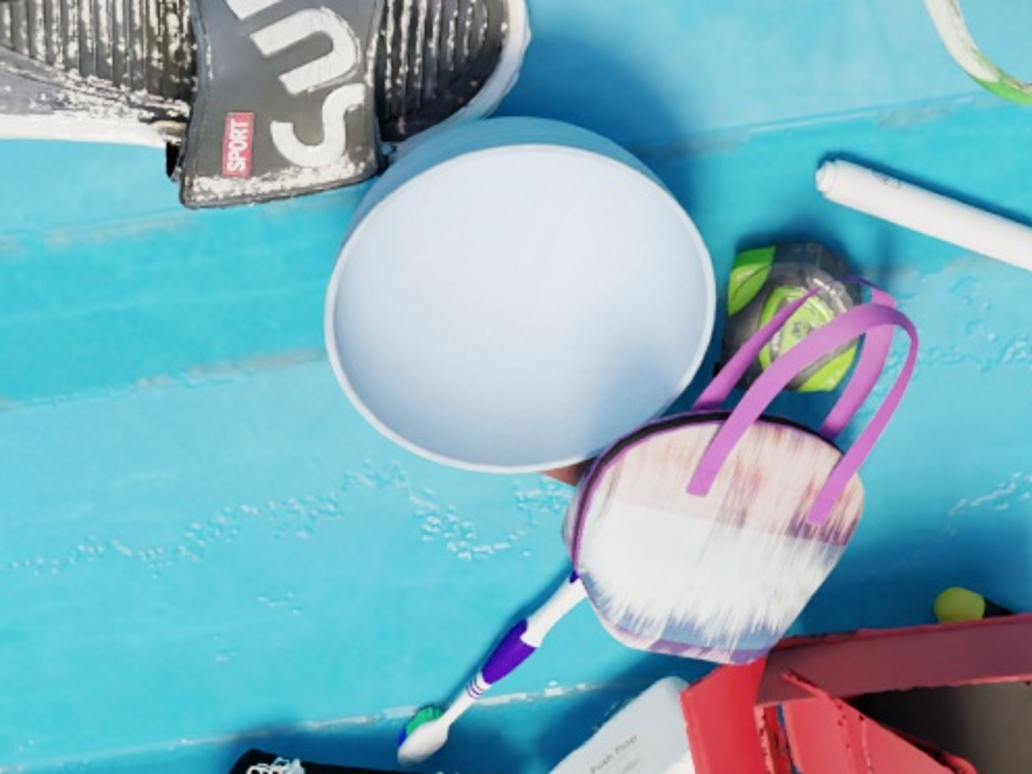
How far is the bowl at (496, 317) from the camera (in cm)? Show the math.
Edges: (324, 300), (715, 300)
Physical span across the view ~ 15.5 cm
Span in pixels = 715 - 324 = 391 px
Focal length ~ 1910 px
Depth = focal length * physical span / span in pixels = 1910 * 15.5 / 391 = 75.7 cm
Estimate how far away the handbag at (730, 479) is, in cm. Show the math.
Edges: (586, 599), (918, 335)
Physical span across the view ~ 17.4 cm
Span in pixels = sqrt((918 - 586)**2 + (599 - 335)**2) = 424 px
Depth = focal length * physical span / span in pixels = 1910 * 17.4 / 424 = 78.4 cm
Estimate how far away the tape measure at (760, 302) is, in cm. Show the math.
Edges: (798, 240), (798, 391)
Physical span across the view ~ 6.4 cm
Span in pixels = 391 - 240 = 151 px
Depth = focal length * physical span / span in pixels = 1910 * 6.4 / 151 = 81.0 cm
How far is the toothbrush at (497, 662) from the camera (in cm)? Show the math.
Edges: (579, 580), (399, 760)
Physical span across the view ~ 11.7 cm
Span in pixels = sqrt((579 - 399)**2 + (760 - 580)**2) = 255 px
Depth = focal length * physical span / span in pixels = 1910 * 11.7 / 255 = 87.6 cm
